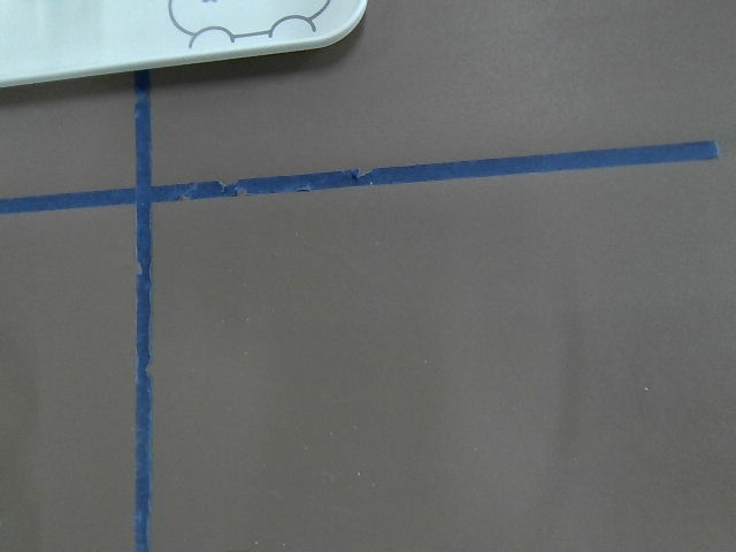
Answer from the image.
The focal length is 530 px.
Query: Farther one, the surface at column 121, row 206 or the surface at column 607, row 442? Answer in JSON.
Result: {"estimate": "surface at column 121, row 206"}
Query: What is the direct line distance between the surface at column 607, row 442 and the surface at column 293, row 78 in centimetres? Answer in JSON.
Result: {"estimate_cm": 26.9}
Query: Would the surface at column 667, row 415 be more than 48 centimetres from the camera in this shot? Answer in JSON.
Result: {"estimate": false}
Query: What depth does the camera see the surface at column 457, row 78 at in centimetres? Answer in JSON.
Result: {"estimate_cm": 30.5}
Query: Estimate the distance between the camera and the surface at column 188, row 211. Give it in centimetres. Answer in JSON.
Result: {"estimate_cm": 31.7}
